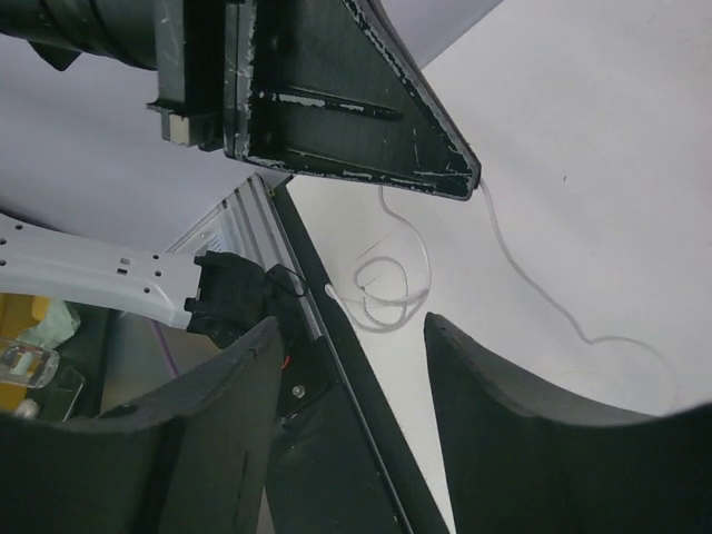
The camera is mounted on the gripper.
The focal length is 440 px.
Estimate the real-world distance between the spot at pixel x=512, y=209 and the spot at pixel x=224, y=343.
about 32.3 cm
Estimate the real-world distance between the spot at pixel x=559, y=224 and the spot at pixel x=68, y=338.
about 80.5 cm
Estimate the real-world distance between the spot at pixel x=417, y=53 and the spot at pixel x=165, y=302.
about 54.0 cm
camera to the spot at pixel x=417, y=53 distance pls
about 67.7 cm
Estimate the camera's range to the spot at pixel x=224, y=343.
about 43.5 cm
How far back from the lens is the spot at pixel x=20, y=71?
about 50.2 cm
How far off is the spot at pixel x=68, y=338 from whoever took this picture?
about 76.3 cm
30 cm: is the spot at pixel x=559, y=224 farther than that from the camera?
yes
